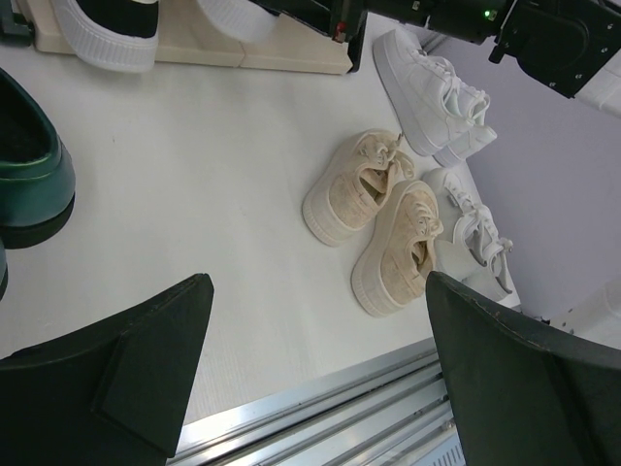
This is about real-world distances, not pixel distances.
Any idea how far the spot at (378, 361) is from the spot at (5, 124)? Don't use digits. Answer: Forty-four centimetres
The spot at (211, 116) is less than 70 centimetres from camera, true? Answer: Yes
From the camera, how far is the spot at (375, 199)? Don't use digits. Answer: Forty-eight centimetres
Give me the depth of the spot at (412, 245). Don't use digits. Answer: Forty-eight centimetres
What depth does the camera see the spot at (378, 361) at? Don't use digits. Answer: Forty-eight centimetres
